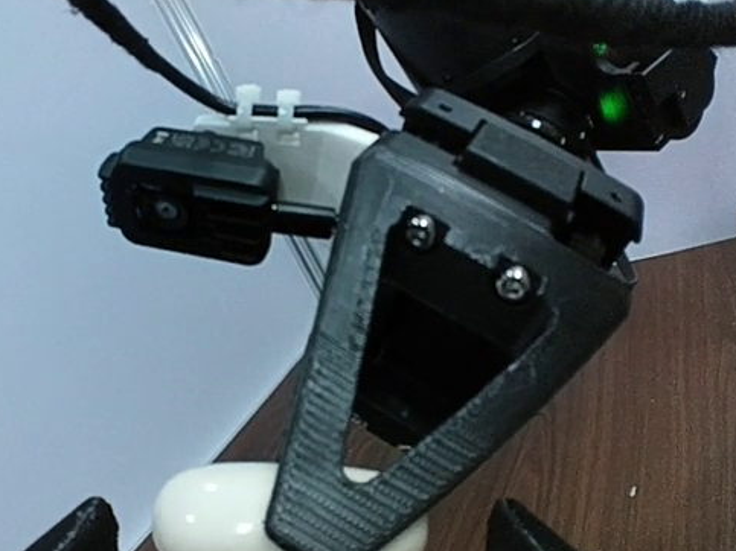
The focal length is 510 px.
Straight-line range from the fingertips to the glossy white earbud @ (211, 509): 2 cm.
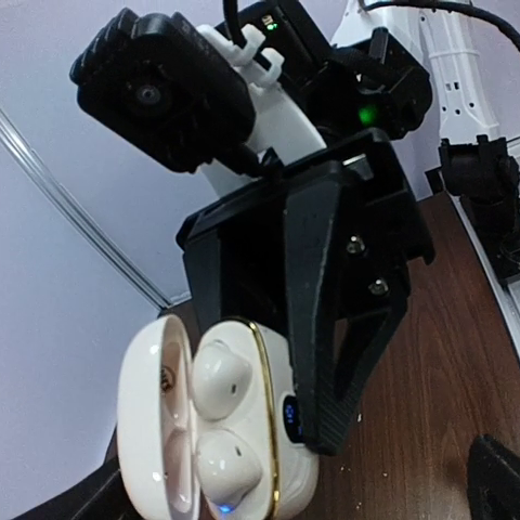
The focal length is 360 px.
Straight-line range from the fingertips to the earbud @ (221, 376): 4 cm.
